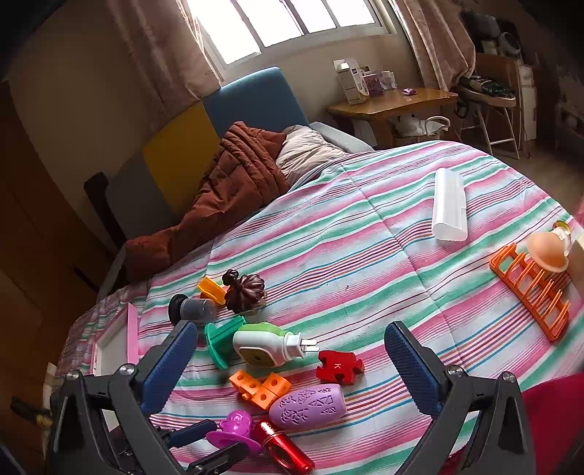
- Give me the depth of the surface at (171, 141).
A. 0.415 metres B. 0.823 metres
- B
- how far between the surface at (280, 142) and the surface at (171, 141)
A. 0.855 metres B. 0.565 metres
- B
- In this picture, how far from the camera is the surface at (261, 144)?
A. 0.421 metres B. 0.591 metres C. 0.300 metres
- B
